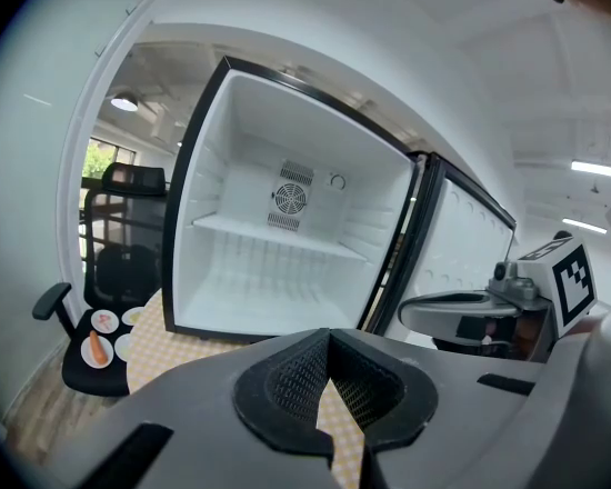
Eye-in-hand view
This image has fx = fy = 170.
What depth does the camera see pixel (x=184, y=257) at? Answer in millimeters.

245 millimeters

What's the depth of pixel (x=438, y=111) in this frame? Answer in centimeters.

101.1 centimeters

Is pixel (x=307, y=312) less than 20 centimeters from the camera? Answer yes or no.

no

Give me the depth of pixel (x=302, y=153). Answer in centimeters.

42.3 centimeters

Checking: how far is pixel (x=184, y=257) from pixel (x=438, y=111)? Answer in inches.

78.6 inches

